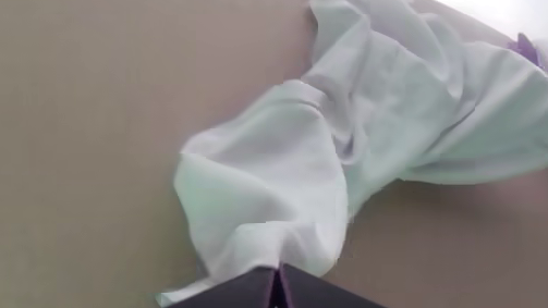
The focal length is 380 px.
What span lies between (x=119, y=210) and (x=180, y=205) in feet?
0.162

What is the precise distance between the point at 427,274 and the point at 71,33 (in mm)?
435

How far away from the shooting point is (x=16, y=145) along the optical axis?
0.255 metres

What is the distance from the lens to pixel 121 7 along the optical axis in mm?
342

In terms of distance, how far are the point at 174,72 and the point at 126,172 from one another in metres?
0.107

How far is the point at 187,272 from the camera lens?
273 millimetres

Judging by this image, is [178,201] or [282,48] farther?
[282,48]

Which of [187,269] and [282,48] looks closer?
[187,269]

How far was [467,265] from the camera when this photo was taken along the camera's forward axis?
1.278 feet

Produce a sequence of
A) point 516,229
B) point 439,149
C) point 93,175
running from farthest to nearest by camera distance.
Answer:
point 516,229 → point 439,149 → point 93,175

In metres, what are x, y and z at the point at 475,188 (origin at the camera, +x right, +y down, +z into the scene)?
(0.265, 0.043, 0.442)

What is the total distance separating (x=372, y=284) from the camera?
1.085ft

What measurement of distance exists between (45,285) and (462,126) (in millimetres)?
408

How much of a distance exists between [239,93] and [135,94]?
98 mm

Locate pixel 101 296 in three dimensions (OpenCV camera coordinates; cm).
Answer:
(-12.7, 10.3, 24.1)

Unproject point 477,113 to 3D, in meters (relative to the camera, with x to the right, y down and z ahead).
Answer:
(0.218, -0.046, 0.359)

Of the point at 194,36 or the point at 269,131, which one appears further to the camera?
the point at 194,36

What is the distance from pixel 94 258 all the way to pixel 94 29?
214 mm

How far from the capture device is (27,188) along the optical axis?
9.72 inches

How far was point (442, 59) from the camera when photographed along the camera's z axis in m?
0.389

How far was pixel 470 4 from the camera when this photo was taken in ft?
2.790

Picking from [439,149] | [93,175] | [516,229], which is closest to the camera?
[93,175]

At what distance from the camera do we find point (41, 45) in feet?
0.963
